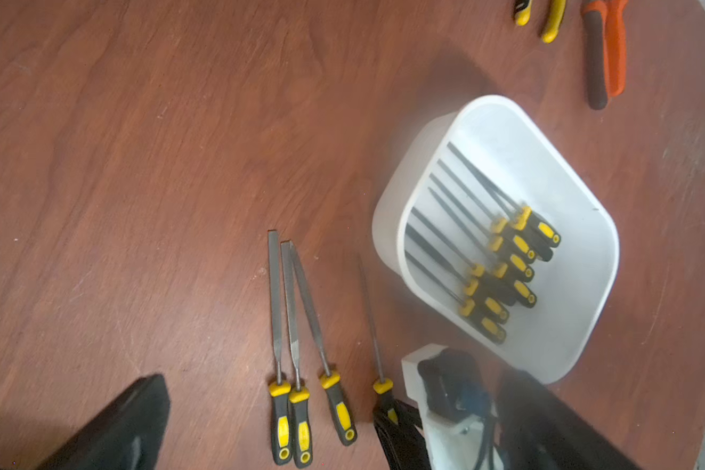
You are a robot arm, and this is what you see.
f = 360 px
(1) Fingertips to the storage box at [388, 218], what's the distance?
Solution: 19.0 cm
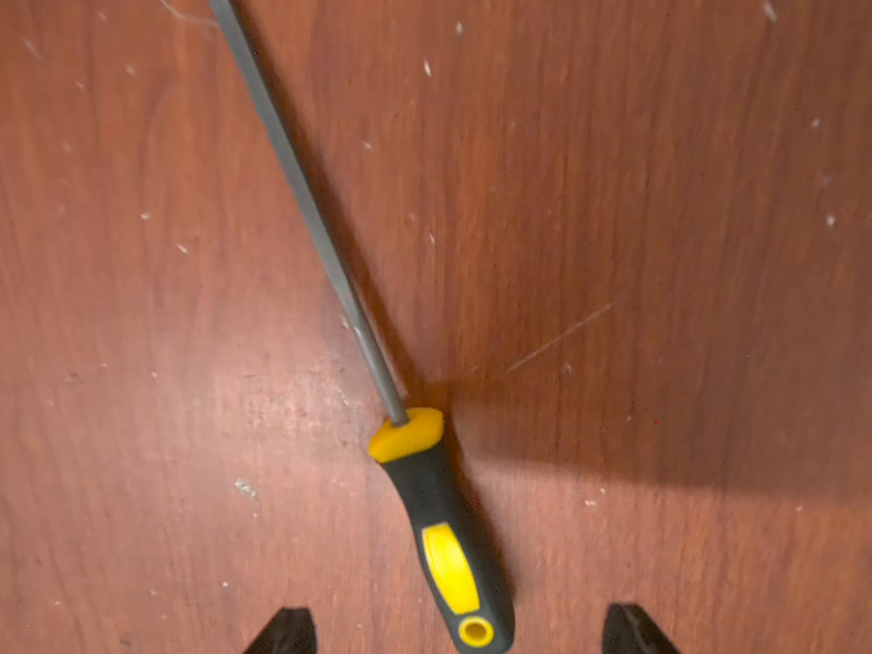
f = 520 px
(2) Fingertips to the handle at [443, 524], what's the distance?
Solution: 2.5 cm
